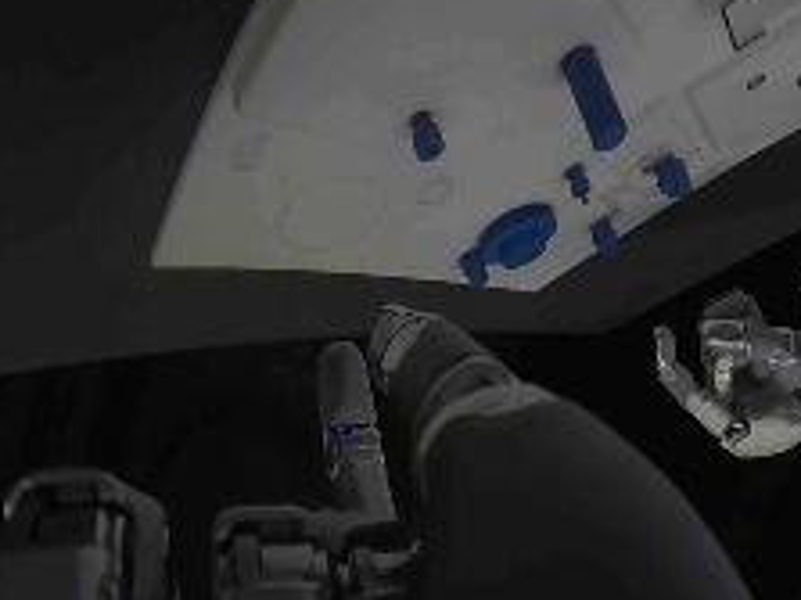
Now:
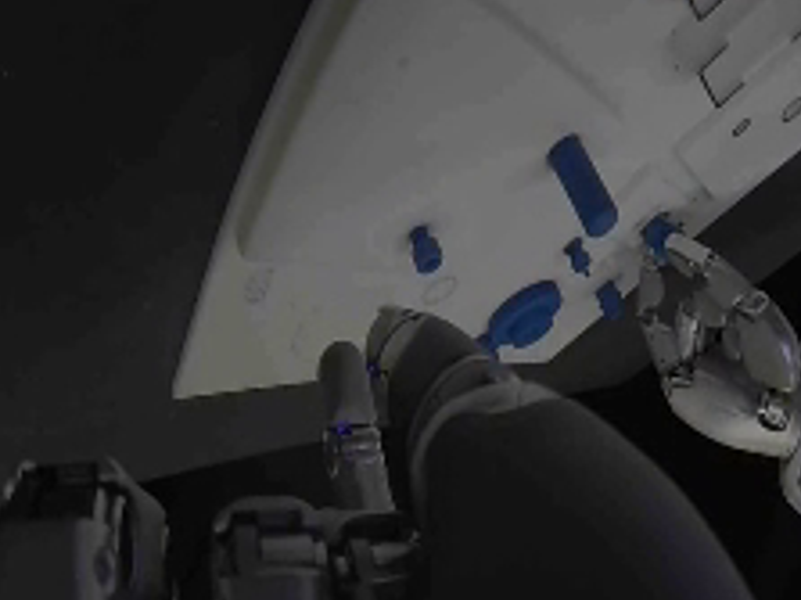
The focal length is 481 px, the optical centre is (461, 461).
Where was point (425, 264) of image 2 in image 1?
[425, 151]
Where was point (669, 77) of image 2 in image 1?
[692, 9]
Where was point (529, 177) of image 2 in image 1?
[540, 80]
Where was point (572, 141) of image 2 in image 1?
[588, 51]
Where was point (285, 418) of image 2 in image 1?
[264, 308]
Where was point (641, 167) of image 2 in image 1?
[652, 99]
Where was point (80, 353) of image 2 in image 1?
[58, 207]
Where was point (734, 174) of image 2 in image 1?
[744, 130]
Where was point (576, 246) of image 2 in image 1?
[578, 170]
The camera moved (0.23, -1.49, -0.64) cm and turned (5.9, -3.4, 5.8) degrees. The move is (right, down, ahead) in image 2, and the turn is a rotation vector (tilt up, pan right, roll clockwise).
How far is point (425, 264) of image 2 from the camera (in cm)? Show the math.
Same point in image 1: (425, 151)
Lens distortion: too large to triangulate
Depth ≈ 20.7 cm
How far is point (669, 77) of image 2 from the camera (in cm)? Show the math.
Same point in image 1: (692, 9)
Lens distortion: too large to triangulate
Depth ≈ 19.9 cm
